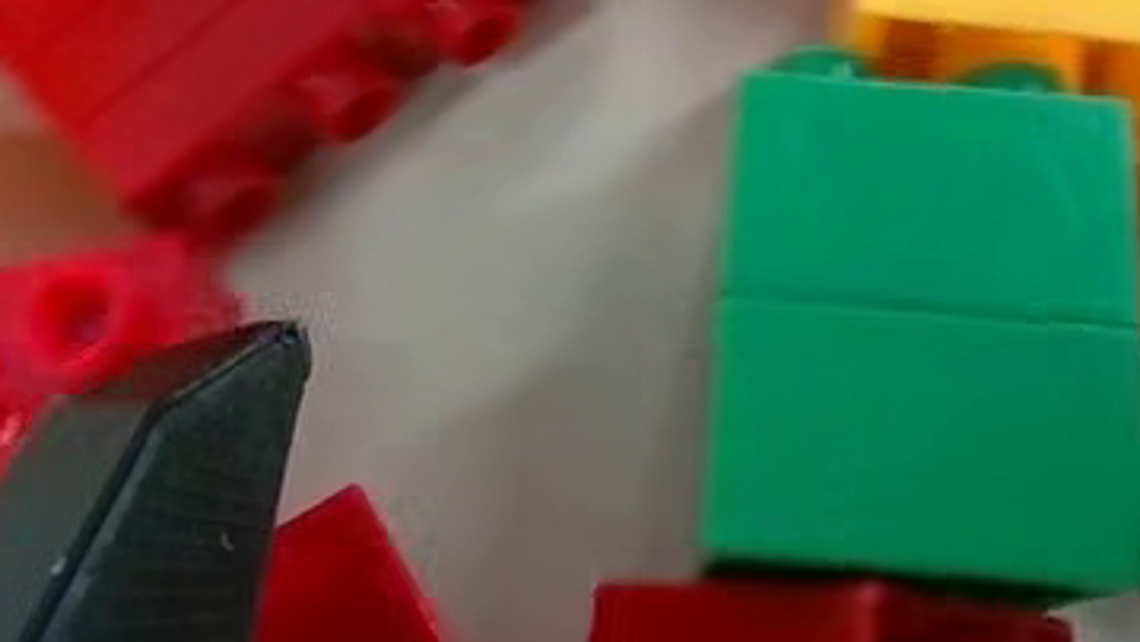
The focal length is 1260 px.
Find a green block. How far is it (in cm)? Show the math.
Pixel: (900, 443)
Opposite edges: (927, 575), (947, 318)
Apparent span = sqrt((947 - 927)^2 + (575 - 318)^2) = 258 px
True span: about 1.9 cm
Depth = focal length * true span / apparent span = 1260 * 1.9 / 258 = 9.3 cm
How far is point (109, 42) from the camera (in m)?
0.11
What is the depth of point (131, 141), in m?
0.11
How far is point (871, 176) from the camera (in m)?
0.10
